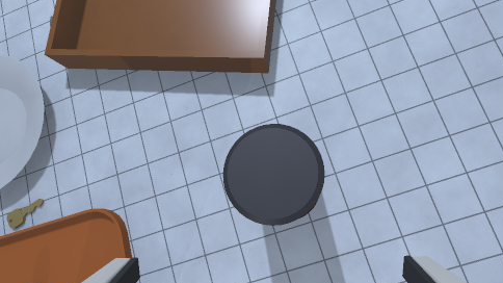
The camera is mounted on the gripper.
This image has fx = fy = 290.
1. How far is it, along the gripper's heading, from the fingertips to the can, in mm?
96 mm.
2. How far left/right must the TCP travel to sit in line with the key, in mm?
293 mm to the left.
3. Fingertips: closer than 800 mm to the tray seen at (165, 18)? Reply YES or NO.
YES.
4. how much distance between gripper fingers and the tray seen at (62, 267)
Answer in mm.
337 mm.
